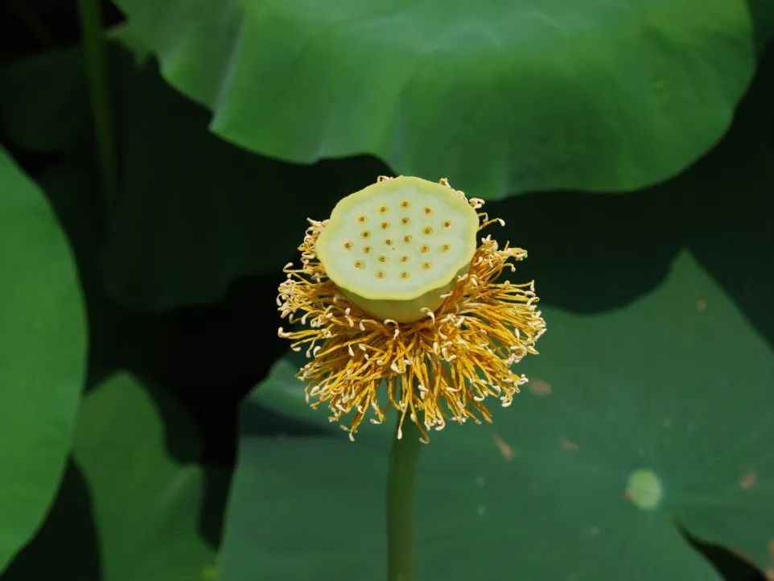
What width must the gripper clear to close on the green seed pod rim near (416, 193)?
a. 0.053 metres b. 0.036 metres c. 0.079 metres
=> a
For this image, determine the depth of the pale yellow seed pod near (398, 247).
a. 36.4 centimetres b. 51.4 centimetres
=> b
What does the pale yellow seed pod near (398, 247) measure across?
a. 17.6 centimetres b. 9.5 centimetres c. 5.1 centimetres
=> c
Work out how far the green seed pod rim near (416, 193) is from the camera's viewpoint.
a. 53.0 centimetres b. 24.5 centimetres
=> a
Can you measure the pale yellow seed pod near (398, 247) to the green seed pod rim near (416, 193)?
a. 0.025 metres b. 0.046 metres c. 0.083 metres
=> a
